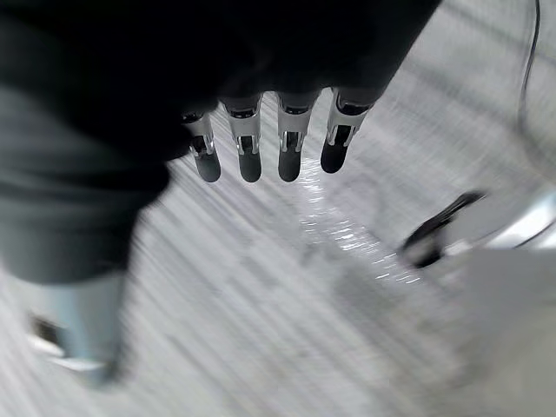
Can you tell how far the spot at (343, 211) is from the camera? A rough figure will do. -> 61 centimeters.
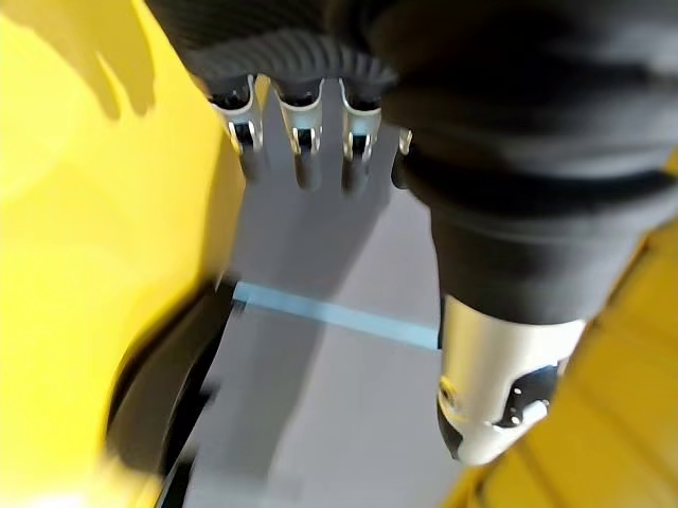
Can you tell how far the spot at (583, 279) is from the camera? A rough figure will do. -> 6 centimeters.
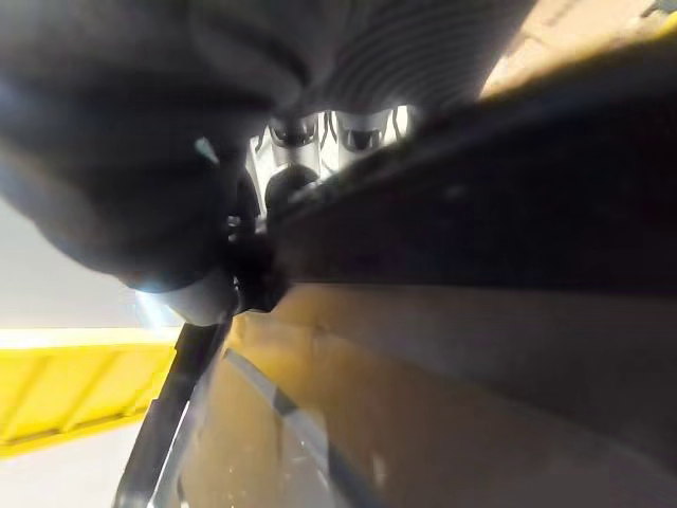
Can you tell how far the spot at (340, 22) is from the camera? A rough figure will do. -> 5 centimeters.
